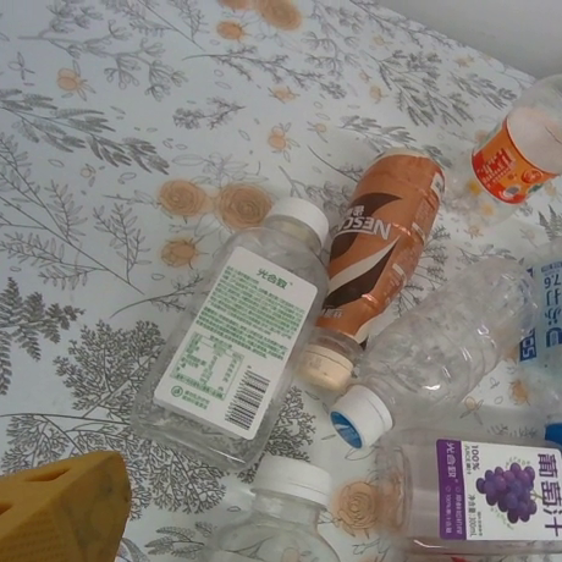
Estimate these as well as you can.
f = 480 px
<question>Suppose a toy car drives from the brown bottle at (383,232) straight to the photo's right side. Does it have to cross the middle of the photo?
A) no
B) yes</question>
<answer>A</answer>
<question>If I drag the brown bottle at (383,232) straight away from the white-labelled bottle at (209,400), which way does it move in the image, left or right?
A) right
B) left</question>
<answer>A</answer>
